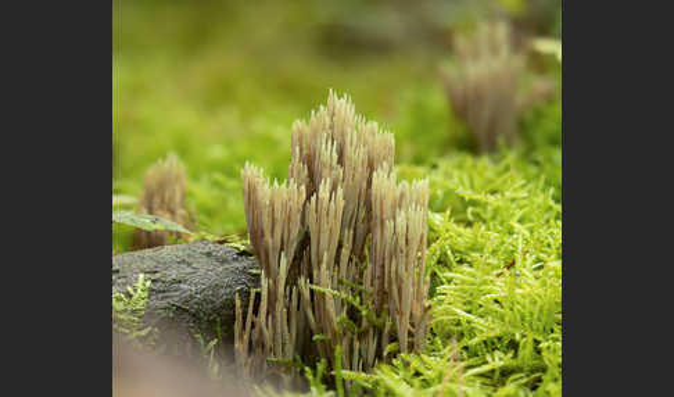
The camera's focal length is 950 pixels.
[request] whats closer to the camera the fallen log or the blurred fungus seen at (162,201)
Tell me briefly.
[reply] The closer one is the fallen log.
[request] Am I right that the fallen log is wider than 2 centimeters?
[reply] yes
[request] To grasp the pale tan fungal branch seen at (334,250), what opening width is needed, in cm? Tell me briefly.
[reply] Something like 5.3 centimeters.
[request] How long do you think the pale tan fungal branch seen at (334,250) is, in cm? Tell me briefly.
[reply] My estimate is 8.0 centimeters.
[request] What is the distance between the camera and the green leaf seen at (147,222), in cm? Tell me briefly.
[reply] About 31.6 centimeters from the camera.
